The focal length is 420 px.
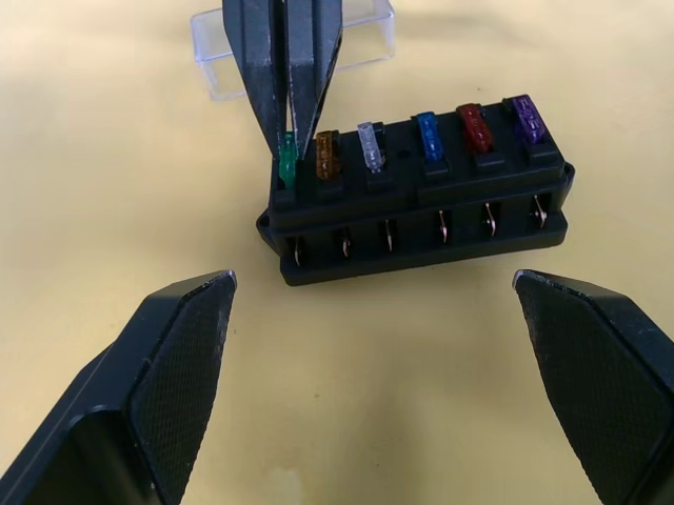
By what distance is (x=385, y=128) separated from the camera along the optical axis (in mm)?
139

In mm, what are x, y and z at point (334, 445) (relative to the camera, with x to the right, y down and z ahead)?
(-1, 58, 122)

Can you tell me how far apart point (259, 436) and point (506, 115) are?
0.130 metres

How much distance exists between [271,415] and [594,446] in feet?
0.288

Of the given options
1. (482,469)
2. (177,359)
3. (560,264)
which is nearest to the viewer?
(177,359)

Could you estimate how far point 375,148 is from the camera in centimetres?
13.1

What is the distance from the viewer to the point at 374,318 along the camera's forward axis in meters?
0.141

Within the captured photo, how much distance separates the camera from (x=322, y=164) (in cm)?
13.0

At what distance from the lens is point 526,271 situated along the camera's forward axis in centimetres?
10.1

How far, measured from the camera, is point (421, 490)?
0.368 ft

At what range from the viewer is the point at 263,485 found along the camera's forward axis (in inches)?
4.64

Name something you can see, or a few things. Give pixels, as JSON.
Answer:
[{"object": "clear cover", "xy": [358, 38]}]

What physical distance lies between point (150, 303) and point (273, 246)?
0.085 meters

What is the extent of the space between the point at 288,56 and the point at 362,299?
0.268 feet

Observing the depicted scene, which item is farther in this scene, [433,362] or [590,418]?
[433,362]

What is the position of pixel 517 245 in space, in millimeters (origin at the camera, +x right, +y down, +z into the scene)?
(61, -1, 138)

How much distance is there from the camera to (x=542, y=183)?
0.420 feet

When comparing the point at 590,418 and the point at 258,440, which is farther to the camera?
the point at 258,440
